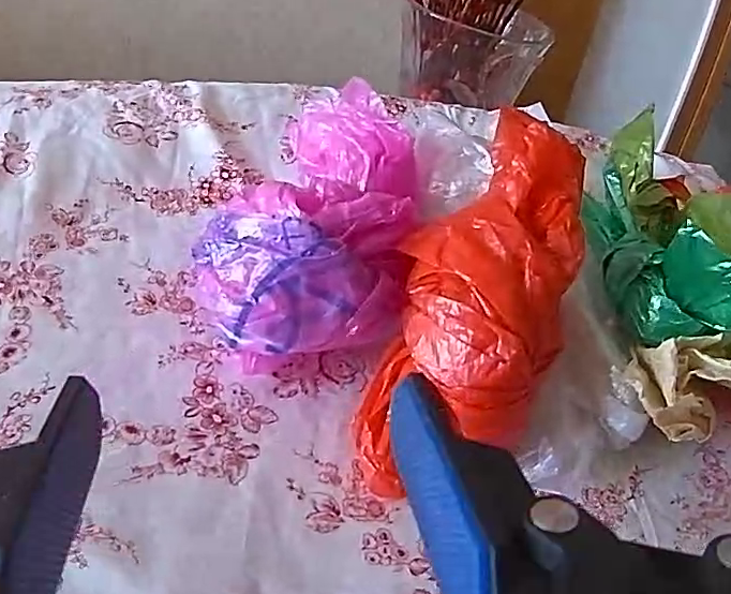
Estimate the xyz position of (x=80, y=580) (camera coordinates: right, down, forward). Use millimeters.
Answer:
(-70, 76, 149)

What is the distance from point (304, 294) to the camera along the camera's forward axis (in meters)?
0.198

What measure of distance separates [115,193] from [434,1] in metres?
0.336

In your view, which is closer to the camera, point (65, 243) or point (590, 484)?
point (590, 484)

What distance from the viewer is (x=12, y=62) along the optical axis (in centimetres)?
72.0

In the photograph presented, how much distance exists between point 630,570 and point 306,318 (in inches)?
5.34

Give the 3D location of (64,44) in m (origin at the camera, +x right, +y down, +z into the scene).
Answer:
(-0.371, -0.316, 0.720)

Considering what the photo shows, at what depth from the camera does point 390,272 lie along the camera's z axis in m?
0.212

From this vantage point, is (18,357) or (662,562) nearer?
(662,562)

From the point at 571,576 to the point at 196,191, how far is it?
0.250 metres

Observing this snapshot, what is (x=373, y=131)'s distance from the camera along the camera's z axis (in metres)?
0.241

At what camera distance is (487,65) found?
50.3 cm

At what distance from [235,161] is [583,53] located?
2.200 feet

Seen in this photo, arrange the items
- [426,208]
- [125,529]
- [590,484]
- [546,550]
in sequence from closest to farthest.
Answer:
[546,550] < [125,529] < [590,484] < [426,208]

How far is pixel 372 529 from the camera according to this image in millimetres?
187

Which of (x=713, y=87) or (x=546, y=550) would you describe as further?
(x=713, y=87)

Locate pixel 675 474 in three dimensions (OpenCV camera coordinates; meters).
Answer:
(0.122, 0.070, 0.230)

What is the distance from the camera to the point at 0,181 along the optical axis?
0.254m

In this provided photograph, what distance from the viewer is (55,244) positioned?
0.785 ft

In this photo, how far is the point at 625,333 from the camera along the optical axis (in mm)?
232

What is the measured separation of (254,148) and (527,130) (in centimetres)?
14.8

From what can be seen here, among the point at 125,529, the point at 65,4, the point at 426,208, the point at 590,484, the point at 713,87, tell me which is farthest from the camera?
the point at 713,87
